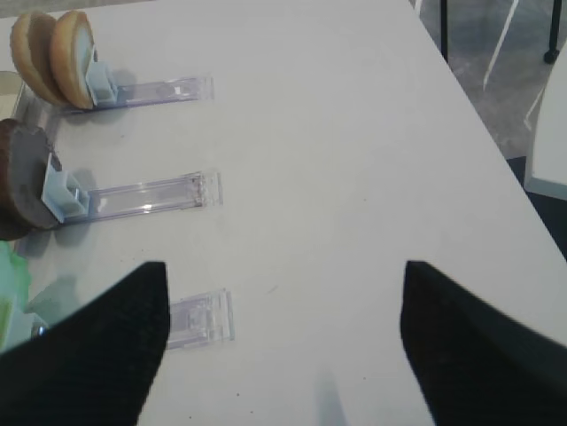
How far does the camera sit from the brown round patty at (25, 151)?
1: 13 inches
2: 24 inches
1
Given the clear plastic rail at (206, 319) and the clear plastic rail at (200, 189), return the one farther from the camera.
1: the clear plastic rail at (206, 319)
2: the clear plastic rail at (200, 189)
2
